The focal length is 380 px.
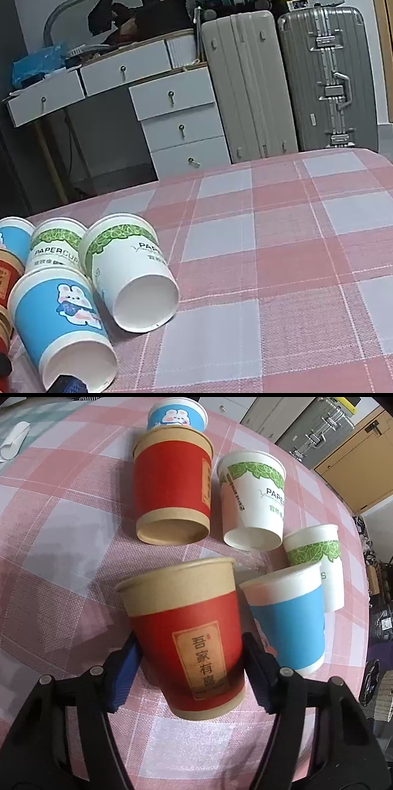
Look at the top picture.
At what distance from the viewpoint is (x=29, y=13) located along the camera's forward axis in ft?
6.718

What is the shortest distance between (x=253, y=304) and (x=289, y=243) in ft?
0.299

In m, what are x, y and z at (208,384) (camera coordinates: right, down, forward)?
(0.006, 0.118, 0.218)

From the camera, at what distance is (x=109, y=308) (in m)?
0.264

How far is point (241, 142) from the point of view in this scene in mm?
1672

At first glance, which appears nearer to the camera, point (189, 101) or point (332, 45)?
point (332, 45)

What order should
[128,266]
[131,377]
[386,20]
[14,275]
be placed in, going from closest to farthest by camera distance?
1. [131,377]
2. [128,266]
3. [14,275]
4. [386,20]

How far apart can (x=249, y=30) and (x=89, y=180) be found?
1.353 metres

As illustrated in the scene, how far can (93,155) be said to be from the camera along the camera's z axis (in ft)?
7.525

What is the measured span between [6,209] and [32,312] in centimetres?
197.8

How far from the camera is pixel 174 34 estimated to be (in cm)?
157.6

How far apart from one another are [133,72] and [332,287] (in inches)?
60.85

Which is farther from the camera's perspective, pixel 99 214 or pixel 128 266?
pixel 99 214

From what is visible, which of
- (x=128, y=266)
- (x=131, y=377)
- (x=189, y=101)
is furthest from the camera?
(x=189, y=101)

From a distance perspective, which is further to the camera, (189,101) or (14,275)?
(189,101)

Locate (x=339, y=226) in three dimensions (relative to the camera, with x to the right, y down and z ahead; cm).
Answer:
(14.0, 2.7, 35.3)

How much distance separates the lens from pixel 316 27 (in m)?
1.416

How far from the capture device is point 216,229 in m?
0.411

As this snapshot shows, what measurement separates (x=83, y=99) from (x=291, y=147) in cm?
97.4

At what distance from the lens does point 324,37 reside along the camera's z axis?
142.3cm

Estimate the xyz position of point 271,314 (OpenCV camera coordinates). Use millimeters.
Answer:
(55, 86, 264)

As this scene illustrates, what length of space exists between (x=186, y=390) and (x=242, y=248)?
0.558 feet

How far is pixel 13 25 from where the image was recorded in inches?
79.40
